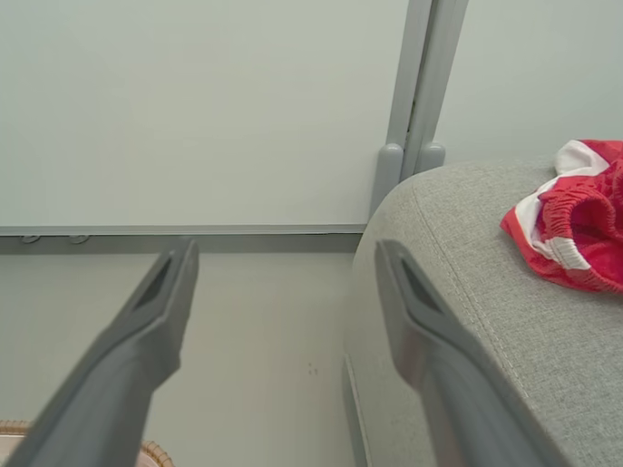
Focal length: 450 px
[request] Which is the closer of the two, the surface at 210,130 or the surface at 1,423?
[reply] The surface at 1,423
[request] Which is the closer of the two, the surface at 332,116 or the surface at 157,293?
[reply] The surface at 157,293
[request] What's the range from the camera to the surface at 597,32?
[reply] 25.4 inches
